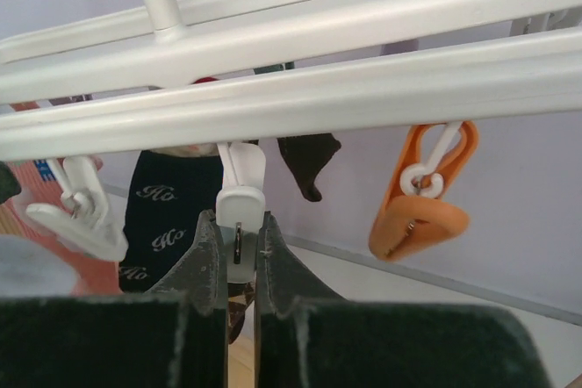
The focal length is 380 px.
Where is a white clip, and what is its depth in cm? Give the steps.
Pixel: (240, 198)
Edge pixels: (216, 212), (263, 212)
Apparent span = 263 - 216 = 47 px
Actual span: about 1.6 cm
Distance from the camera = focal length * actual span / apparent span = 380 * 1.6 / 47 = 12.9 cm
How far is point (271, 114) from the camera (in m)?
0.115
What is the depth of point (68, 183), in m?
0.154
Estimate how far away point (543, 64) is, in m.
0.091
